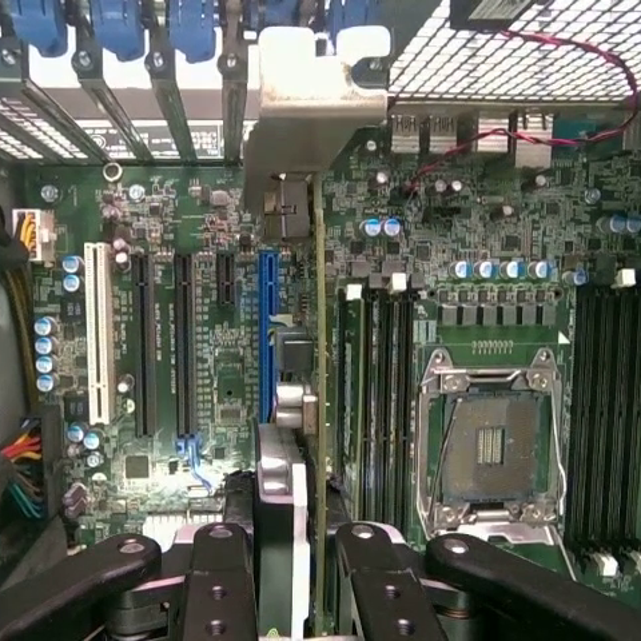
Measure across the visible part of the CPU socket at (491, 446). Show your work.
Actual span ≈ 7.5 cm
Edges: (417, 446), (560, 446)
Span in pixels = 560 − 417 = 143 px
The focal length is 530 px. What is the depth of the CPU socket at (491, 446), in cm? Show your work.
Distance = focal length × actual span ÷ span in pixels = 530 × 7.5 ÷ 143 = 27.8 cm
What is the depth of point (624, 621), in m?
0.077
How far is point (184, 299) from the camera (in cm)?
25.6
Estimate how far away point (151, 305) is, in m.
0.253
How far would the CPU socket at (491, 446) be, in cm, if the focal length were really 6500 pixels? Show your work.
Distance = focal length × actual span ÷ span in pixels = 6500 × 7.5 ÷ 143 = 340.9 cm
